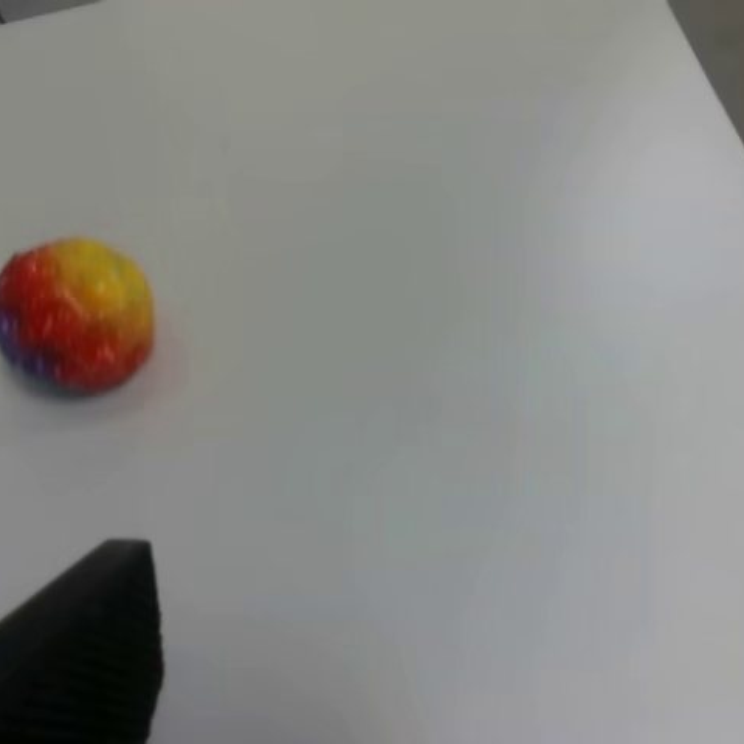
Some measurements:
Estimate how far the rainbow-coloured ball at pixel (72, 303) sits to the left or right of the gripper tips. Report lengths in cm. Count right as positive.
-14.5

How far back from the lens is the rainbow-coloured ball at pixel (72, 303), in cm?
38.4

